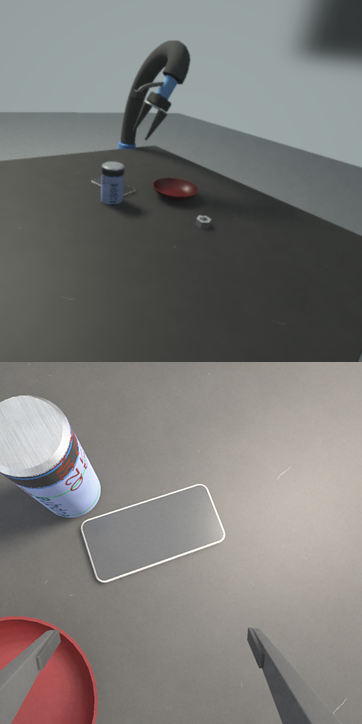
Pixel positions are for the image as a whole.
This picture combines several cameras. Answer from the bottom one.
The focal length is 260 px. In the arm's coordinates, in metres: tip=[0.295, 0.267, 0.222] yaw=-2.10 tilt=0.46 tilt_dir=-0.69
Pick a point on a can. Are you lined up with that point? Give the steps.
Can: pixel (39, 455)
Spot straight below the gripper: (154, 606)
Gap right in the image ≈ -0.082 m
Gap up in the image ≈ 0.117 m
Image right, in the arm's axes = (cos(yaw), sin(yaw)) = (cos(-2.10), sin(-2.10)) = (-0.505, -0.863)
Image up, in the arm's axes = (-sin(yaw), cos(yaw)) = (0.863, -0.505)
Move = gap right × image right + gap up × image up = -0.082 × (-0.505, -0.863) + 0.117 × (0.863, -0.505) = (0.142, 0.012) m
New position = tip + move = (0.295, 0.267) + (0.142, 0.012) = (0.437, 0.279) m
Length of the move = √(0.142² + 0.012²) = 0.143 m
Lined up (within 0.02 m)? 0.143 ≥ 0.02, so no
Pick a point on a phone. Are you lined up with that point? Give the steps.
Phone: pixel (152, 532)
Spot straight below the gripper: (154, 606)
Gap right in the image ≈ -0.003 m
Gap up in the image ≈ 0.083 m
Image right, in the arm's axes = (cos(yaw), sin(yaw)) = (cos(-2.10), sin(-2.10)) = (-0.505, -0.863)
Image up, in the arm's axes = (-sin(yaw), cos(yaw)) = (0.863, -0.505)
Move = gap right × image right + gap up × image up = -0.003 × (-0.505, -0.863) + 0.083 × (0.863, -0.505) = (0.073, -0.039) m
New position = tip + move = (0.295, 0.267) + (0.073, -0.039) = (0.368, 0.228) m
Length of the move = √(0.073² + (-0.039)²) = 0.083 m
Lined up (within 0.02 m)? 0.083 ≥ 0.02, so no
